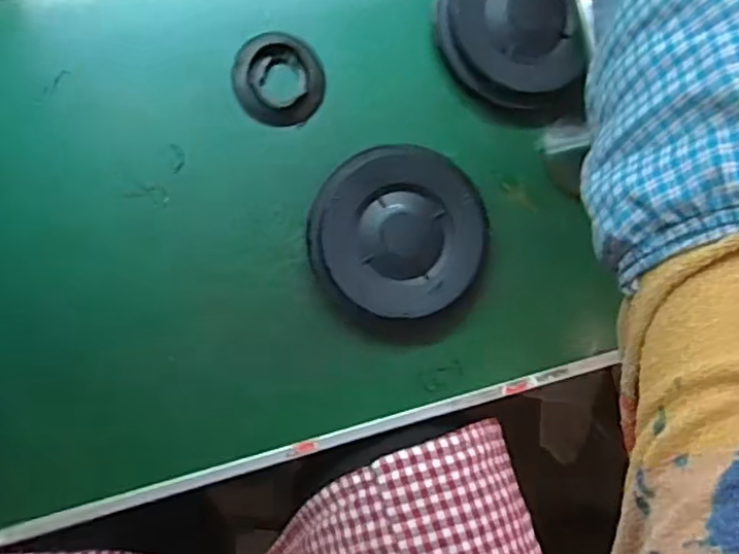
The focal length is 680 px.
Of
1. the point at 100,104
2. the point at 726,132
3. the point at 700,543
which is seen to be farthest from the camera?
the point at 100,104

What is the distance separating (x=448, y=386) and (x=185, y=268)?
0.652 feet

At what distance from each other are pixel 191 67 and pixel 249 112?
1.88 inches

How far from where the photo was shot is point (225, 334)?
0.46 m

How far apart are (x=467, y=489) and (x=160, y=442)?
20.8cm

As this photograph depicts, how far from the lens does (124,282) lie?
45.2 centimetres

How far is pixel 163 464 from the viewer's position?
453 millimetres

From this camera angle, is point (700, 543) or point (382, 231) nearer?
point (700, 543)

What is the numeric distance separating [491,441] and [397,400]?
8.5 cm

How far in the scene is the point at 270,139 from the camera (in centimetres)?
45.6

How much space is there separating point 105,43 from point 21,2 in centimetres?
5.3

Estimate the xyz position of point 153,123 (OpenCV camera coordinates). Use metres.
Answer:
(-0.143, -0.102, 0.450)

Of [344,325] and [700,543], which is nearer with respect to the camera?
[700,543]

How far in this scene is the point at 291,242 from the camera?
1.491 feet

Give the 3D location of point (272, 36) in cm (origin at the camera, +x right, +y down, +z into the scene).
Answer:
(-6.3, -15.6, 44.1)

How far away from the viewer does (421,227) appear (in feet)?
1.49

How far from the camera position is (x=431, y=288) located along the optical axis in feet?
1.49

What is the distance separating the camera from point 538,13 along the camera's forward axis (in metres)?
0.46

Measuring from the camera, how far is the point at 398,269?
45.2 centimetres

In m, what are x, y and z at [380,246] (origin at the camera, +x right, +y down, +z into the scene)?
(0.008, -0.020, 0.450)

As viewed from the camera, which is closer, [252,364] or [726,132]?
[726,132]

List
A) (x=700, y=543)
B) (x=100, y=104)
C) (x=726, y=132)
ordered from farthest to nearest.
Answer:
(x=100, y=104), (x=726, y=132), (x=700, y=543)

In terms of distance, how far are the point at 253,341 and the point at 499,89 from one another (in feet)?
0.80
